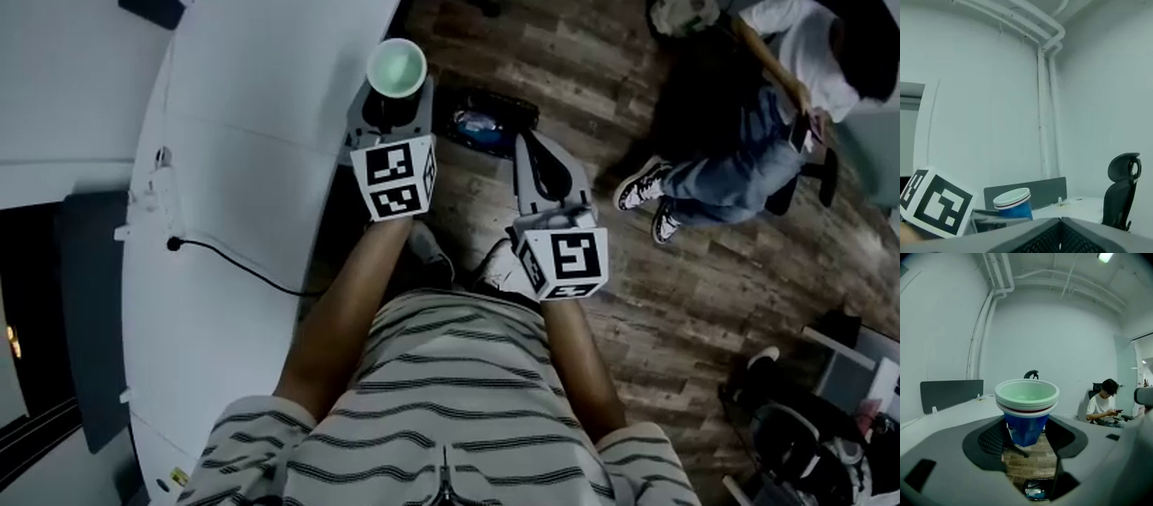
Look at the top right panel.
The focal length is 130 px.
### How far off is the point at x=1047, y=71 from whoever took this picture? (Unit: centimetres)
About 182cm

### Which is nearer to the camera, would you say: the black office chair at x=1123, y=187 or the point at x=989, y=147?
The black office chair at x=1123, y=187

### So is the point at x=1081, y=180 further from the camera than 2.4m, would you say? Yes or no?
No

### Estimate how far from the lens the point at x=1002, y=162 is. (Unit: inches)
About 43in

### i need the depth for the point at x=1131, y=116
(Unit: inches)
About 37in

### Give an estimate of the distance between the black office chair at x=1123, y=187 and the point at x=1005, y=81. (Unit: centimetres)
About 137cm

